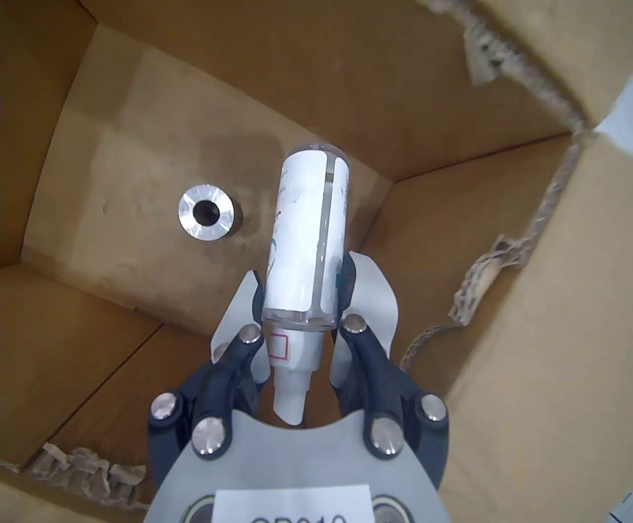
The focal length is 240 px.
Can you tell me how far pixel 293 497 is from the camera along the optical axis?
0.046 metres

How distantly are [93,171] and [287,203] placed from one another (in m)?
0.206

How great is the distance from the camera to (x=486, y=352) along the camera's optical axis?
9.7 centimetres

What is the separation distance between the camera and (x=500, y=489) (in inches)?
3.80

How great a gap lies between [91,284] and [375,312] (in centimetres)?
26.3

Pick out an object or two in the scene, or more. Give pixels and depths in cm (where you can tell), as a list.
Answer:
- box [444, 75]
- short metal cylinder [208, 213]: 19.9 cm
- bottle [307, 223]: 11.1 cm

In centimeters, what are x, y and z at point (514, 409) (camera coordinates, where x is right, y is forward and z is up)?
(8.8, 9.5, -6.6)

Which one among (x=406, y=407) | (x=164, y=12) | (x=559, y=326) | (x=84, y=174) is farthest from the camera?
(x=84, y=174)

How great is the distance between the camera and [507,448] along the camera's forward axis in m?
0.096

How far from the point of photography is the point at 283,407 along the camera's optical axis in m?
0.108

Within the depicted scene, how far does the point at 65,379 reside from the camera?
0.446 ft

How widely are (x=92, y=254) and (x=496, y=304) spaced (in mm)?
306

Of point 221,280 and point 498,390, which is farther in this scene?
point 221,280

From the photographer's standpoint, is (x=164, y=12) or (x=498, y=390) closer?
(x=498, y=390)

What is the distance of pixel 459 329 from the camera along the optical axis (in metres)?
0.110

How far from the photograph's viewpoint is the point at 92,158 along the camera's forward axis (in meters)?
0.200

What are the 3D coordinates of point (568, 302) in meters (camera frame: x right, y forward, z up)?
(0.111, 0.094, -0.020)

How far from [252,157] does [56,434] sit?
223 mm
